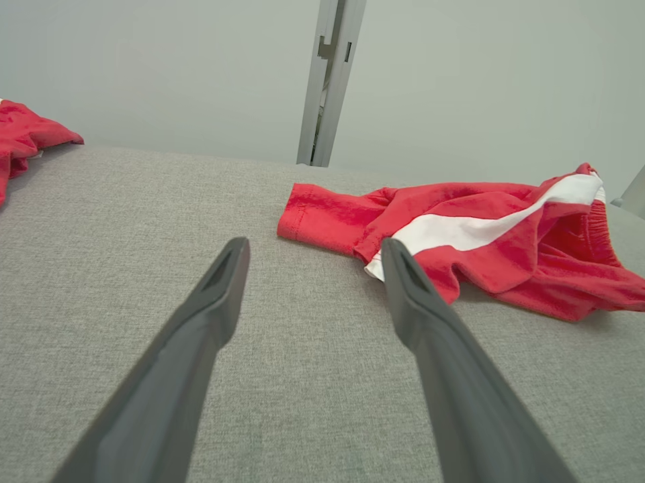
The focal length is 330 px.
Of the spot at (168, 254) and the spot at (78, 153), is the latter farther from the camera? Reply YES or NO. YES.
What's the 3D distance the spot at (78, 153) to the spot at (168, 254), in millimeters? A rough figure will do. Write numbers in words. Two hundred thirty-one millimetres.
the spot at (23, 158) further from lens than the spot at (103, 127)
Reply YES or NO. NO.
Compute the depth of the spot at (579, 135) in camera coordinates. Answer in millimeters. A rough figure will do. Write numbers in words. Eight hundred forty-nine millimetres.
